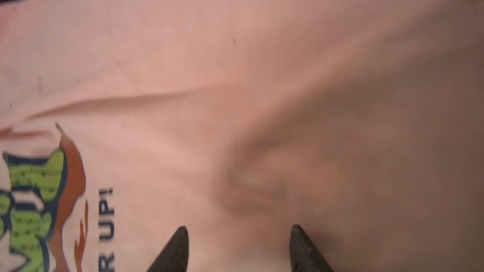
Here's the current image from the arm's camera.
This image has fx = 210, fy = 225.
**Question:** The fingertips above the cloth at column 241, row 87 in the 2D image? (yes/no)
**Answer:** No.

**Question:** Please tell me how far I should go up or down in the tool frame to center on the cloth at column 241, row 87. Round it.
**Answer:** Shift 5 cm up.

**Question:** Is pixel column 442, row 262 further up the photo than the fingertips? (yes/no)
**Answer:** No.

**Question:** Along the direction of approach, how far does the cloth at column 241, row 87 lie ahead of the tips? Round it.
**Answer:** Around 5 cm to go.

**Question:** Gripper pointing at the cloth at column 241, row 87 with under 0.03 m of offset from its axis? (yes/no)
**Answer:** no

